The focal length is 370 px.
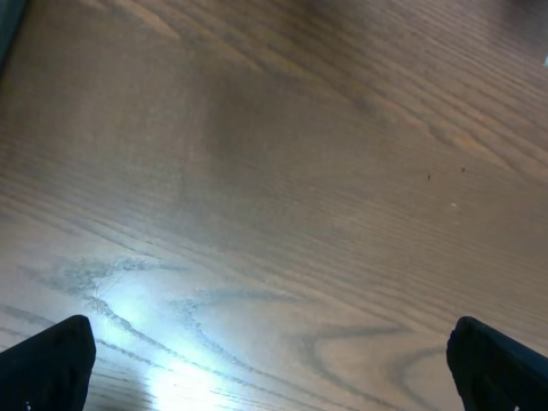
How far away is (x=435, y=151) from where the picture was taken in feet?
1.175

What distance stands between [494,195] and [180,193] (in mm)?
306

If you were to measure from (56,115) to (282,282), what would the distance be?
0.233 metres

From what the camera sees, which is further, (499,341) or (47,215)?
(47,215)

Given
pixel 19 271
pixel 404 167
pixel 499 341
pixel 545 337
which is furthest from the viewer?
pixel 545 337

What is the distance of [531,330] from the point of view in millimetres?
384

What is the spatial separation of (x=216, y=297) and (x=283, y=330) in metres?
0.068

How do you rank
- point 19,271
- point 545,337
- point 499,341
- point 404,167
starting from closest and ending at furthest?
point 499,341, point 19,271, point 404,167, point 545,337

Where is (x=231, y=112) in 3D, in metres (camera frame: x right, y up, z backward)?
(-0.037, 0.080, -0.320)

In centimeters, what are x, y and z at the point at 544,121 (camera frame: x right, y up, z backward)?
(27.9, 8.7, -38.2)

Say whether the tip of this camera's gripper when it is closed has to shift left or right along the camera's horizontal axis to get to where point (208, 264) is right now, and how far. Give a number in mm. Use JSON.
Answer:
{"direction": "left", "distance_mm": 55}

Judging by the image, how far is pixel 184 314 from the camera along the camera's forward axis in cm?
31.6

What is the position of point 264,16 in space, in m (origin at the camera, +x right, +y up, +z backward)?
(-0.009, 0.165, -0.324)

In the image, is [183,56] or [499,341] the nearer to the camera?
[499,341]

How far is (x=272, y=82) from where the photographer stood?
326mm

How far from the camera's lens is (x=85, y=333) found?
9.2cm

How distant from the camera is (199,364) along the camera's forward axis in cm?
31.9

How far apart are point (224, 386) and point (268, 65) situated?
0.285m

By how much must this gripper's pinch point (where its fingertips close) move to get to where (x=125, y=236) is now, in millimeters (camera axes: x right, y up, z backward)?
(-122, 8, -210)

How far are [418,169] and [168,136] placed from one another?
23.2 centimetres

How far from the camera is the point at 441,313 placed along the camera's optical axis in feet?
1.192

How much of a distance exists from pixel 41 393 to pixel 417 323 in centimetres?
34.7

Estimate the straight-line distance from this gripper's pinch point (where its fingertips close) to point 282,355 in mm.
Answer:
259

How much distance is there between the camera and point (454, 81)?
1.184 feet

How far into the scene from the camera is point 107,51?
300 mm

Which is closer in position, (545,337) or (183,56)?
(183,56)

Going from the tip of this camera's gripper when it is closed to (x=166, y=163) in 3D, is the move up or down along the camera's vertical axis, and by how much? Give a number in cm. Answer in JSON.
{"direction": "up", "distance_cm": 6.9}
